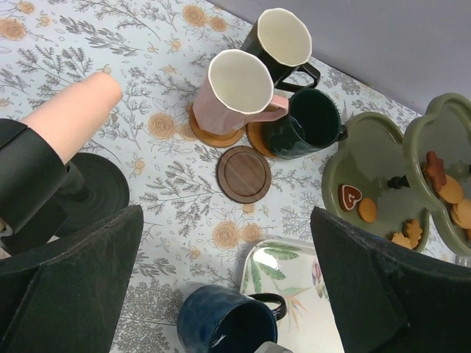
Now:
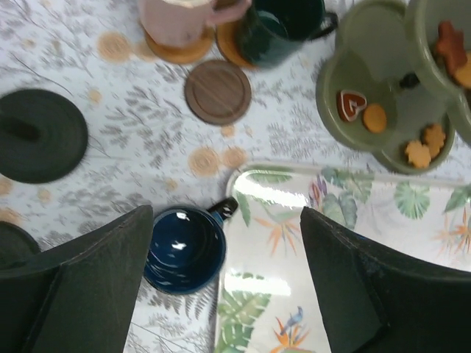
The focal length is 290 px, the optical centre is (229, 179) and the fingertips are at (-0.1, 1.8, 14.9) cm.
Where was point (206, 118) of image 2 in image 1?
[232, 195]
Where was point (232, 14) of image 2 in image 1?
[268, 117]
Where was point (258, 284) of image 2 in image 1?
out of view
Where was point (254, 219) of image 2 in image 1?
[264, 292]
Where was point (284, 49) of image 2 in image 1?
[304, 150]
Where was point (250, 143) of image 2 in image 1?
[266, 221]
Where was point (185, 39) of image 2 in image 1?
[227, 130]
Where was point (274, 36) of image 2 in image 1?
[302, 141]
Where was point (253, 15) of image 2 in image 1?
[287, 121]
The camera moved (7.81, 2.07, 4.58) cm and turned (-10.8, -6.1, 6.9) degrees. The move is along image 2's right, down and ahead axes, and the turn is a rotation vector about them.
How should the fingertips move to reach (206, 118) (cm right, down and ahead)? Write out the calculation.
Same point in image 1: (232, 195)
Lens distortion: small
Without the rotation = (232, 195) rotated by (10.8, 6.1, -6.9) degrees = (262, 138)
Disparity in x = 262 - 206 = 56 px
Pixels from centre = 262 - 229 = 33 px
Depth = (focal length · move right - pixels from centre · move ahead) / disparity = (290 · 7.81 - 33 · 4.58) / 56 = (2264.9 - 151.14) / 56 = 2113.76 / 56 = 37.7 cm
Right of the camera = (x - centre x) · depth / focal length = (206 - 229) · 37.7 / 290 = -3.0 cm
Down from the camera = (y - centre y) · depth / focal length = (118 - 179) · 37.7 / 290 = -7.9 cm
Offset = (right, down, depth) - fingertips = (-3.0, -7.9, 37.7) - (-0.1, 1.8, 14.9) = (-2.9, -9.7, 22.8) cm
Between the fingers? no
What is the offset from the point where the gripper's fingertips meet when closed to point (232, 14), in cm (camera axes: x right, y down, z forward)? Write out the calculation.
Same point in image 1: (268, 117)
Lens distortion: small
Without the rotation = (268, 117) rotated by (10.8, 6.1, -6.9) degrees = (292, 48)
Disparity in x = 292 - 232 = 60 px
Pixels from centre = 292 - 229 = 63 px
Depth = (focal length · move right - pixels from centre · move ahead) / disparity = (290 · 7.81 - 63 · 4.58) / 60 = (2264.9 - 288.54) / 60 = 1976.36 / 60 = 32.9 cm
Right of the camera ≈ 0.3 cm
Down from the camera ≈ -19.0 cm
Offset = (right, down, depth) - fingertips = (0.3, -19.0, 32.9) - (-0.1, 1.8, 14.9) = (0.4, -20.8, 18.0) cm
Between the fingers? no
